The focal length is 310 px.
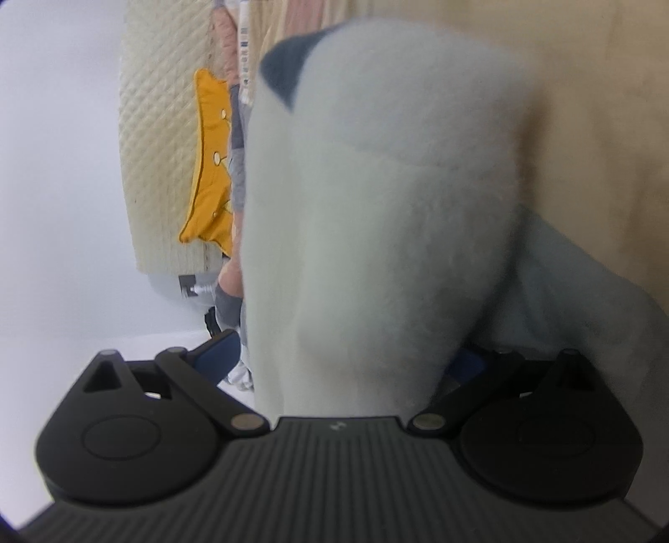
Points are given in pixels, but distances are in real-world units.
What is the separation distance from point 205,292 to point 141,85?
1004mm

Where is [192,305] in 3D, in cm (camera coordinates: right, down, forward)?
(-79.7, 25.5, 150.8)

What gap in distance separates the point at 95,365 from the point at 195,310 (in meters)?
1.651

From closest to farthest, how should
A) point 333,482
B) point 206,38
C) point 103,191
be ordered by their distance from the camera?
point 333,482 < point 206,38 < point 103,191

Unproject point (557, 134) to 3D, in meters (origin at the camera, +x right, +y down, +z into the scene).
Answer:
(0.067, -0.038, 0.072)

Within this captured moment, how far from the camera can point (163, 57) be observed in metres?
0.787

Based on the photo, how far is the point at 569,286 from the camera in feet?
0.249

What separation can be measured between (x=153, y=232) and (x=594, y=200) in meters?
1.399

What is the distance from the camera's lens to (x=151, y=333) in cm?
149.6

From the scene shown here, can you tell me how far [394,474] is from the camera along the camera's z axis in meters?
0.043

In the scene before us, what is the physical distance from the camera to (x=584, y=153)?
6.4 centimetres

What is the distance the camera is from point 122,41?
0.693 m

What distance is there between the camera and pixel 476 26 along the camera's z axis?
0.089 metres

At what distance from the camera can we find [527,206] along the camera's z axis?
0.086 m

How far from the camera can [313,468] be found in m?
0.045

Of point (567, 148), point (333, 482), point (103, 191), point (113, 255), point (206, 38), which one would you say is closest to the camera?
point (333, 482)

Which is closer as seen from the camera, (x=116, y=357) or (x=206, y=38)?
(x=116, y=357)

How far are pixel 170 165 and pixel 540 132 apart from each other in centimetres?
122.6

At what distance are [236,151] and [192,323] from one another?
122.2cm

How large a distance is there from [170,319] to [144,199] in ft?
2.437

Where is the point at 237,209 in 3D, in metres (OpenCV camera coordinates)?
(-0.264, -0.127, 0.752)

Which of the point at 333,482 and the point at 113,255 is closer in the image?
the point at 333,482

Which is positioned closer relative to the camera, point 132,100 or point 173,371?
point 173,371
